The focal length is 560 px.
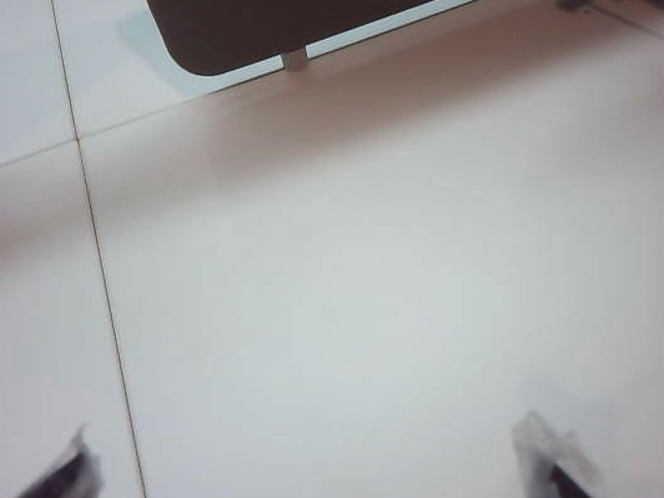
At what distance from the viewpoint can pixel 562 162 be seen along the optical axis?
397 millimetres

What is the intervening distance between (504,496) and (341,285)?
15.3 cm

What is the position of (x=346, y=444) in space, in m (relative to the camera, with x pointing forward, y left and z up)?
(0.297, -0.008, -0.103)

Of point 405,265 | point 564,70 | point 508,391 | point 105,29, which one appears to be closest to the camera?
point 508,391

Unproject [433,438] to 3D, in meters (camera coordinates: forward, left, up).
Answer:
(0.291, -0.053, -0.098)

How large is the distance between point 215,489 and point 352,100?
1.045 feet

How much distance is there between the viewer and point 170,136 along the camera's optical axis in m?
0.48

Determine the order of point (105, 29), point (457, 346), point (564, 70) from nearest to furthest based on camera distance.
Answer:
point (457, 346) → point (564, 70) → point (105, 29)

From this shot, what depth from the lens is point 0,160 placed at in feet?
1.64

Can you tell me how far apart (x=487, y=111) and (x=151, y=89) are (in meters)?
0.30

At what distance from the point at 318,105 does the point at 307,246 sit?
153mm

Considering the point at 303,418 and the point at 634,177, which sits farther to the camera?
the point at 634,177

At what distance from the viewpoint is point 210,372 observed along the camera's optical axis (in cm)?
33.8

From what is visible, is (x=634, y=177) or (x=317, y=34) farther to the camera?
(x=317, y=34)

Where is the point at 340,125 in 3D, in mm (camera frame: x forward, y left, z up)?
(460, -7, 101)

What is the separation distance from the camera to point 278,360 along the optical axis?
0.34 metres

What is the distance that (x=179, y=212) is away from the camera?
42.6cm

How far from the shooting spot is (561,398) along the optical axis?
293 millimetres

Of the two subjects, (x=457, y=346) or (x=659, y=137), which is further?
(x=659, y=137)

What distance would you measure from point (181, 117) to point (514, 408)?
363 mm

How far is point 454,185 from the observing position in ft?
1.31

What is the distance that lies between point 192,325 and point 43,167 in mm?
226

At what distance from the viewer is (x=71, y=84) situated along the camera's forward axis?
0.56 meters
